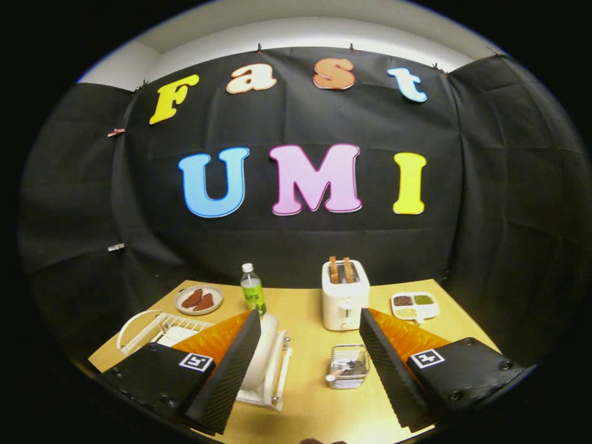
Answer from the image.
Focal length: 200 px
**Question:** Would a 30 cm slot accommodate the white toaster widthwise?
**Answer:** yes

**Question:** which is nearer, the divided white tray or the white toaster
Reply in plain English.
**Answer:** In this photo, of the divided white tray and the white toaster, the one closer to the camera is the white toaster.

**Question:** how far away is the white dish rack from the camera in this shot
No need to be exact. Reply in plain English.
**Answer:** The depth of the white dish rack is 28 cm.

